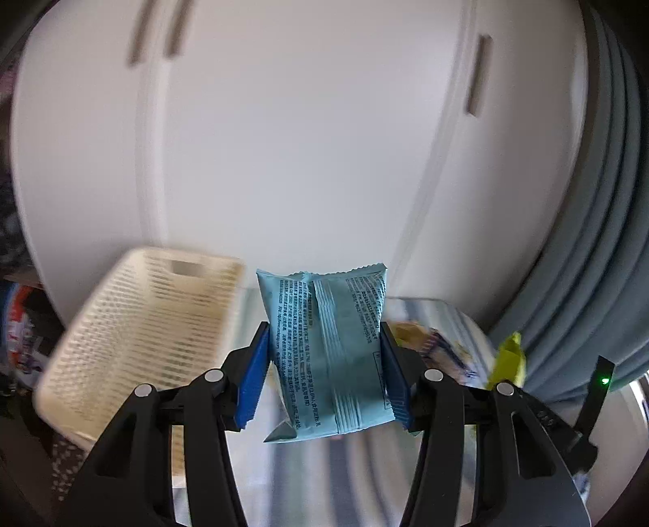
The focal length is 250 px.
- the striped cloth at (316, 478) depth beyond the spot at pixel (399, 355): 10.9 cm.
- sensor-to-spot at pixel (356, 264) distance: 42.1 cm.
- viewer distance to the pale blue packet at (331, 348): 9.8 cm.
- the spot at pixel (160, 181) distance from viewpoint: 29.1 cm.
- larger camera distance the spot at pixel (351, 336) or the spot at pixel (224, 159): The spot at pixel (224, 159).
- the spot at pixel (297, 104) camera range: 26.6 cm.
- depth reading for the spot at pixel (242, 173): 31.0 cm.
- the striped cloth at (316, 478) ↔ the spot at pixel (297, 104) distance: 43.5 cm.
